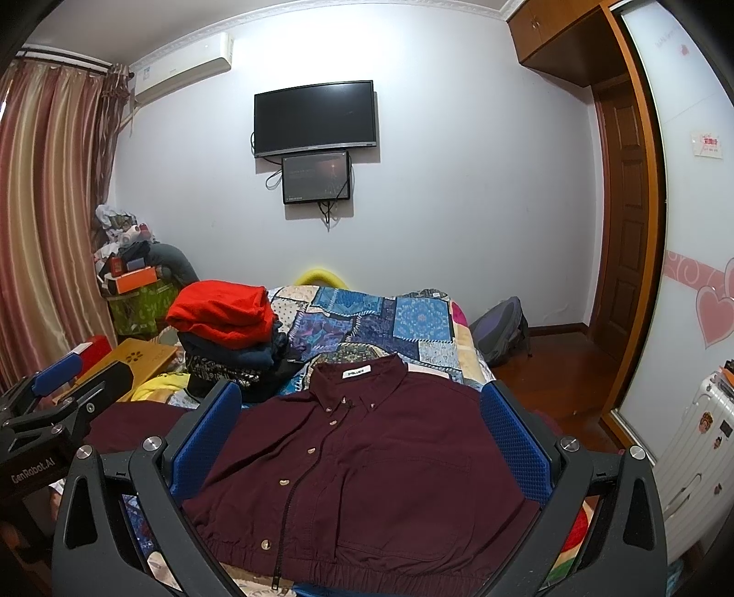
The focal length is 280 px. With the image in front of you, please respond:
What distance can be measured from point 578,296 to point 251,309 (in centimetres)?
229.6

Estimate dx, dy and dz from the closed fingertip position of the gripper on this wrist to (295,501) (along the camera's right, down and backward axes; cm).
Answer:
(-7.2, 18.2, -12.5)

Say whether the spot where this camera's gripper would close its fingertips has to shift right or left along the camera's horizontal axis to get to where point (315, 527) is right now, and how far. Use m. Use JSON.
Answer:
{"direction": "left", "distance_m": 0.044}

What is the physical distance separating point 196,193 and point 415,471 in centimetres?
192.2

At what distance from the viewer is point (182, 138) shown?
4.574 feet

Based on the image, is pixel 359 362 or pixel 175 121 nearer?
pixel 359 362

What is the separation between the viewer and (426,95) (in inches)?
52.23

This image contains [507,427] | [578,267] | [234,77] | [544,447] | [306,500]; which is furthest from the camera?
[578,267]

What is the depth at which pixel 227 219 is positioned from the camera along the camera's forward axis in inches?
63.05

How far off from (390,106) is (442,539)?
5.952ft

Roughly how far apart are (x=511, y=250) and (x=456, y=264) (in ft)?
1.34

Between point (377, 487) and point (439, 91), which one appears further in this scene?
point (439, 91)

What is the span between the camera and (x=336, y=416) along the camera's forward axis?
0.49m

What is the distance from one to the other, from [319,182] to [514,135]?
129.2 centimetres

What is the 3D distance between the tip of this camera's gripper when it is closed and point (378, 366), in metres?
0.44

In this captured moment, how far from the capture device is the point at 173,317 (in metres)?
0.52

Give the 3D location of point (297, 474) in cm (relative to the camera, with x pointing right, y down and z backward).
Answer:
(-7.8, 21.6, -31.2)

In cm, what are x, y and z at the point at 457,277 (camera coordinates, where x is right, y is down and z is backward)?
(62.7, -17.6, -172.4)

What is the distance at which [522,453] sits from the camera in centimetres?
7.2

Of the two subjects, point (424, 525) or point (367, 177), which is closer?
point (424, 525)

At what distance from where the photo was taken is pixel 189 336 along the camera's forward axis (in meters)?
0.56

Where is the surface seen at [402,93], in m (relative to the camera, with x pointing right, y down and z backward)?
(0.257, -1.249, -1.330)

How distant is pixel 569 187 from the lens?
1.47 metres

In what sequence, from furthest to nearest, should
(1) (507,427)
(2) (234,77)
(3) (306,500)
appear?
(2) (234,77) → (3) (306,500) → (1) (507,427)

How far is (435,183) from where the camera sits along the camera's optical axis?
1524 millimetres

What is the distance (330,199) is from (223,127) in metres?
0.89

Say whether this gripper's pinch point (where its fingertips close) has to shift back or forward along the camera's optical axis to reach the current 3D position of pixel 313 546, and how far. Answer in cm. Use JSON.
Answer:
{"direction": "forward", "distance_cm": 6.9}
